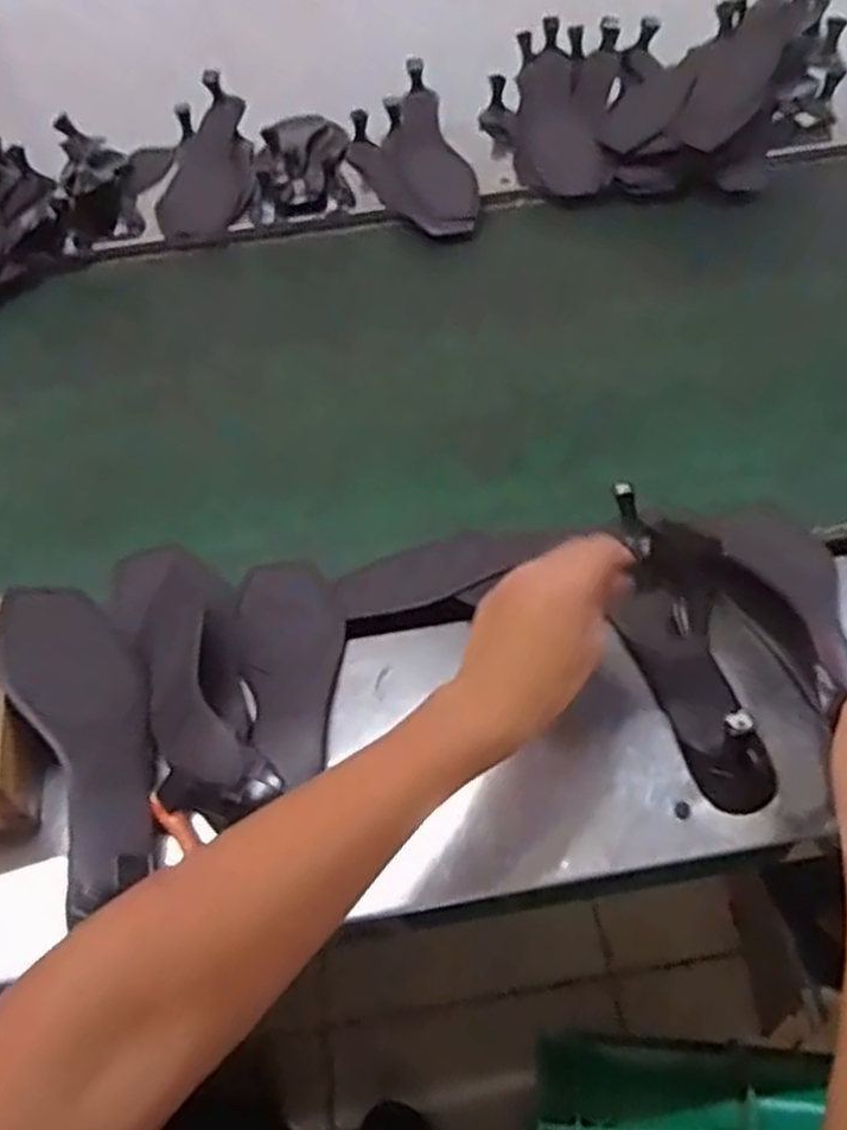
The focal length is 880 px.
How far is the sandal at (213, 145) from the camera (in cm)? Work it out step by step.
Edge pixels: (219, 73), (161, 235)
True span ≈ 20.4 cm
Span in the image = √((219 − 161)² + (235 − 73)²) = 172 px
Depth = focal length × true span ÷ span in the image = 880 × 20.4 ÷ 172 = 104.4 cm
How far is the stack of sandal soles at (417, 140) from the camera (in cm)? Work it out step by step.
Edge pixels: (405, 63), (478, 219)
True span ≈ 19.9 cm
Span in the image = √((478 − 405)² + (219 − 63)²) = 172 px
Depth = focal length × true span ÷ span in the image = 880 × 19.9 ÷ 172 = 101.8 cm
